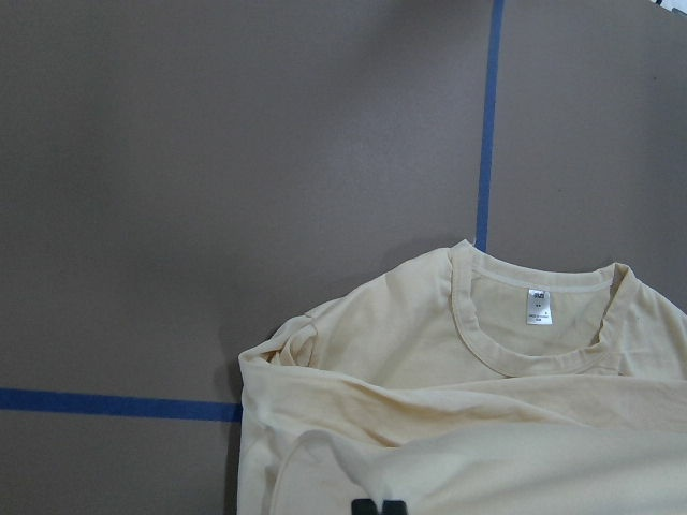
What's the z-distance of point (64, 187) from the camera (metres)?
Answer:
0.266 metres
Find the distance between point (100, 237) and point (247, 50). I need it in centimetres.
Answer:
14.6 centimetres
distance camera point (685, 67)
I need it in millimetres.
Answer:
487 millimetres
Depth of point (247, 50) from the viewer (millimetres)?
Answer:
315 millimetres
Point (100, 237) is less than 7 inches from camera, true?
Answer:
no
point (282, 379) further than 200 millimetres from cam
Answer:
yes
